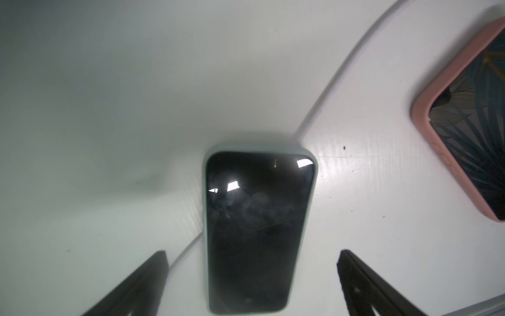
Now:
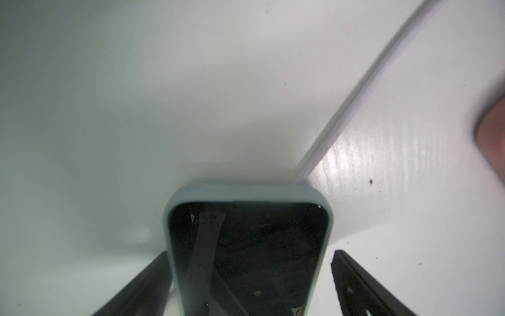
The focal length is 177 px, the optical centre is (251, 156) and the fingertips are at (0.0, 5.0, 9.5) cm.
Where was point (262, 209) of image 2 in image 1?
[271, 159]
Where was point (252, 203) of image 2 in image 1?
[263, 155]
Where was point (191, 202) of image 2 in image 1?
[223, 151]
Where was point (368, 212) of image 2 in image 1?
[344, 171]
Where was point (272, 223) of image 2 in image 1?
[276, 171]
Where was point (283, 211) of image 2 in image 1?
[285, 162]
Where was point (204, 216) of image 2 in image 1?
[228, 165]
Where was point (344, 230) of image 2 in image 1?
[327, 185]
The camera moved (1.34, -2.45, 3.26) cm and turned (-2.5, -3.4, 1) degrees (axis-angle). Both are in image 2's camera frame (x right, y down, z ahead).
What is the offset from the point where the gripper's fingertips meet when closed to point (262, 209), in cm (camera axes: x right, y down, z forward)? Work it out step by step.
Match in image 1: (271, 159)
Lens distortion: small
With the camera's turn undone = (271, 159) rotated by (2.5, 3.4, -1) degrees = (282, 151)
Disparity in y = 151 − 209 = -58 px
Pixels from centre = 151 − 156 = -5 px
Depth = (focal length × move down − pixels from centre × move ahead) / disparity = (177 × (-2.45) − (-5) × 3.26) / (-58) = (-433.65 − (-16.3)) / (-58) = -417.35 / (-58) = 7.2 cm
Right of the camera ≈ 0.5 cm
Down from the camera ≈ 2.0 cm
Offset = (right, down, depth) − fingertips = (0.5, 2.0, 7.2) − (0.0, 5.0, 9.5) = (0.5, -3.0, -2.3) cm
Between the fingers? no
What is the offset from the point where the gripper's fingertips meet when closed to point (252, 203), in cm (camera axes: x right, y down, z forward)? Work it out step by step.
Match in image 1: (263, 155)
Lens distortion: small
With the camera's turn undone = (263, 155) rotated by (2.5, 3.4, -1) degrees = (274, 147)
Disparity in y = 147 − 203 = -56 px
Pixels from centre = 147 − 156 = -9 px
Depth = (focal length × move down − pixels from centre × move ahead) / disparity = (177 × (-2.45) − (-9) × 3.26) / (-56) = (-433.65 − (-29.34)) / (-56) = -404.31 / (-56) = 7.2 cm
Right of the camera = (x − centre x) × depth / focal length = (252 − 251) × 7.2 / 177 = 0.0 cm
Down from the camera = (y − centre y) × depth / focal length = (203 − 156) × 7.2 / 177 = 1.9 cm
Offset = (right, down, depth) − fingertips = (0.0, 1.9, 7.2) − (0.0, 5.0, 9.5) = (0.0, -3.1, -2.3) cm
Between the fingers? no
